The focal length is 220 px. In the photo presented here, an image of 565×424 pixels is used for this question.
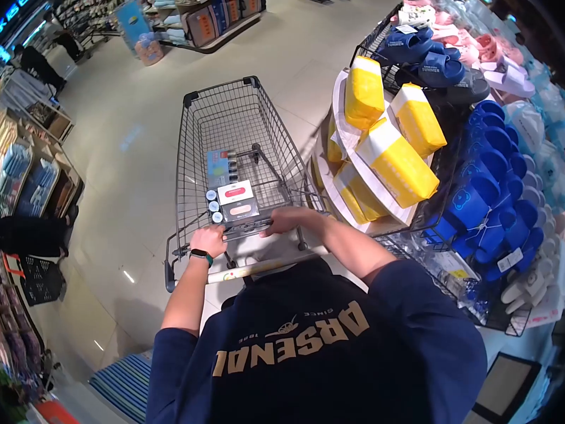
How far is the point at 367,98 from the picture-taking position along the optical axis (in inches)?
18.49

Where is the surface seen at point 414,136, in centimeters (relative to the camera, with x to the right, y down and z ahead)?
(36.2, -20.6, 49.0)

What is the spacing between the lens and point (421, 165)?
1.416 feet

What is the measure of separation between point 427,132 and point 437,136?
3.1 centimetres

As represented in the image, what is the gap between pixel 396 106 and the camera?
1.752 feet

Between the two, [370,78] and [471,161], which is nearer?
[471,161]

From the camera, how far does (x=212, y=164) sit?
1031mm

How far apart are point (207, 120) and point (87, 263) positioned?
1.548 metres

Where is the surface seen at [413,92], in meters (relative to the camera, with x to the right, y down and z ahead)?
(0.384, -0.346, 0.474)

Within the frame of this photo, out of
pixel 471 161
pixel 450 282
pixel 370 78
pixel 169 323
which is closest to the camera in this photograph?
pixel 169 323

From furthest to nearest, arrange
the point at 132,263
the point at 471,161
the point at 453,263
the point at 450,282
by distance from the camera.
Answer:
the point at 132,263 → the point at 450,282 → the point at 453,263 → the point at 471,161

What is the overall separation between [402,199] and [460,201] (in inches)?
6.07

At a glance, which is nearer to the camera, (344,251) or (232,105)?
(344,251)

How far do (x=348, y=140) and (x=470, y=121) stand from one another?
0.396 metres

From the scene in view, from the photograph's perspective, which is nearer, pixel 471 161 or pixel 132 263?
pixel 471 161

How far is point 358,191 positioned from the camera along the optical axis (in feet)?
2.185

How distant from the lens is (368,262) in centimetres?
39.0

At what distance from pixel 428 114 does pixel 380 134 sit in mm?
204

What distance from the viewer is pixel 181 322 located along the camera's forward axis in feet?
1.094

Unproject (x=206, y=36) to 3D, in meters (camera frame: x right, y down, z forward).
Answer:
(-0.737, -1.773, 1.553)

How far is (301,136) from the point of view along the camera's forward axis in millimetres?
1601

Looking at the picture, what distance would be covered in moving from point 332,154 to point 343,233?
47.4 centimetres

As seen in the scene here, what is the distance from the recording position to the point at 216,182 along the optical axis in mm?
1029
